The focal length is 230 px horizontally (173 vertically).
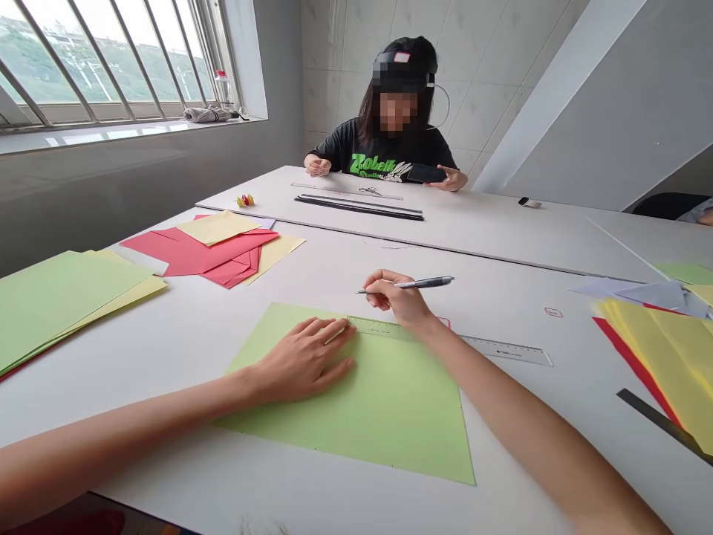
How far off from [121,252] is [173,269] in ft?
0.451

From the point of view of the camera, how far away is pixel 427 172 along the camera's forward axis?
28.50 inches

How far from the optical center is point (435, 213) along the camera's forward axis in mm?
759

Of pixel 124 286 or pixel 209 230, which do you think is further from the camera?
pixel 209 230

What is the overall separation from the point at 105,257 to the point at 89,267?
3.7 centimetres

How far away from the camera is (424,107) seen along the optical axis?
2.561ft

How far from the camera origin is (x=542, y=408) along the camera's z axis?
0.243m

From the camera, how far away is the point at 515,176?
93.5cm

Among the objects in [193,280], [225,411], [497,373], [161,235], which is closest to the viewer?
[225,411]

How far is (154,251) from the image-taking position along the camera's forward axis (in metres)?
0.459

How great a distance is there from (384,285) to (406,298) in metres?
0.035

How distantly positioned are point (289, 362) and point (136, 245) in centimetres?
48.7

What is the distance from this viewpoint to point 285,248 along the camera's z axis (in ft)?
1.692

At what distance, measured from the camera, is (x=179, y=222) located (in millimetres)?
563

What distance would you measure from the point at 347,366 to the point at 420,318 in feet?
0.410

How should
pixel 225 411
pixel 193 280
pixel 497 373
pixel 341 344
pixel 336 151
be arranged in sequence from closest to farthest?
1. pixel 225 411
2. pixel 497 373
3. pixel 341 344
4. pixel 193 280
5. pixel 336 151

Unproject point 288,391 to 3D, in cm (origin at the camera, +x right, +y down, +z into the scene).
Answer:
(-7.7, 18.4, 25.9)

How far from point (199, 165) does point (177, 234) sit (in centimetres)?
82.1

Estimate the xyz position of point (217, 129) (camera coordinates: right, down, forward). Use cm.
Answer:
(-62.5, -82.1, 101.0)

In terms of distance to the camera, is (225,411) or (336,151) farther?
(336,151)

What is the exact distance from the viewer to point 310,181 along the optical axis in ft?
2.899

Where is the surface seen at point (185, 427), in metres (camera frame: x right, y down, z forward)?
(-0.164, 0.204, 0.215)

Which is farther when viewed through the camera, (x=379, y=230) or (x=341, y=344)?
(x=379, y=230)
